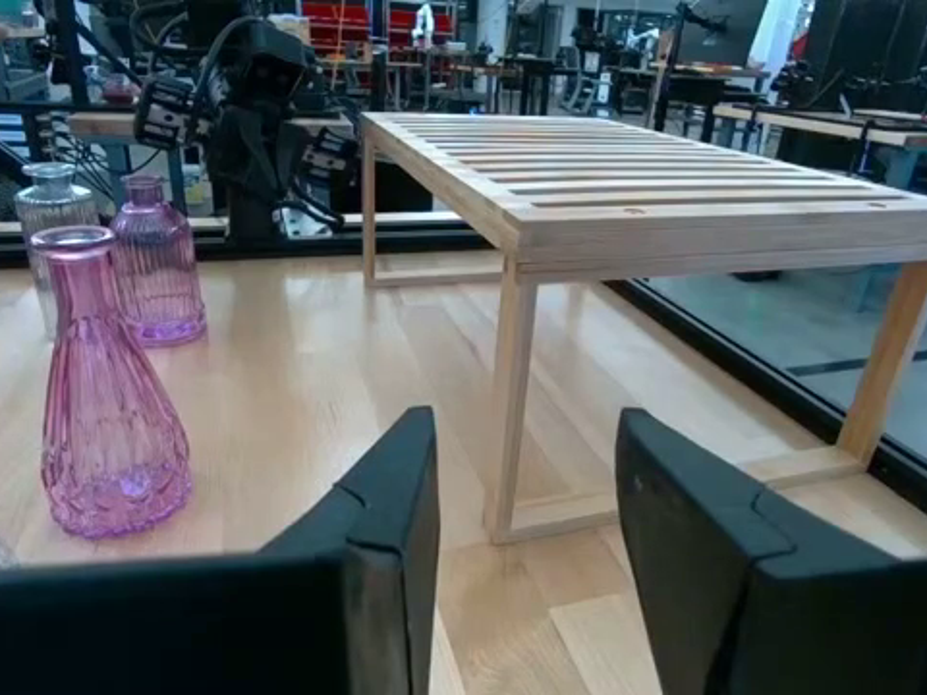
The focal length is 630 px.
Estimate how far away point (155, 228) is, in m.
0.475
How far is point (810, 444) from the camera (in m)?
0.427
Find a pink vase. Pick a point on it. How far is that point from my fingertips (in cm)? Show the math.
Where the fingertips would meet: pixel (526, 450), depth ≈ 10.9 cm
Pink vase: pixel (114, 466), depth ≈ 30.1 cm
Ahead = object depth − fingertip depth = 30.1 − 10.9 = 19.2 cm
Right of the fingertips ≈ -18.1 cm
Down from the fingertips ≈ 4.1 cm
Total distance = √(ahead² + right² + down²) = √(19.2² + (-18.1)² + 4.1²) = 26.7 cm
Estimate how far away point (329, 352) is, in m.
0.499
